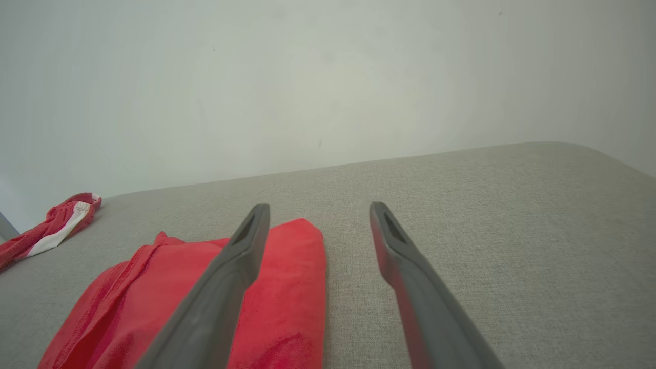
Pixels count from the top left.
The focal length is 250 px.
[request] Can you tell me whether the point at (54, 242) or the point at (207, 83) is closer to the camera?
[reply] point at (54, 242)
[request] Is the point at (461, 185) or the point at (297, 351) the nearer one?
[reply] point at (297, 351)
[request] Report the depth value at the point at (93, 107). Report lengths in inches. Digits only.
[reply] 24.7
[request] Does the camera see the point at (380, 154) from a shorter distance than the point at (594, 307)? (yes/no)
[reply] No.
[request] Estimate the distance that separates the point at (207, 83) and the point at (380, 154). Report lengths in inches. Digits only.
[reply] 17.0
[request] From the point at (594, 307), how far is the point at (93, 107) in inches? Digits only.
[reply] 38.6
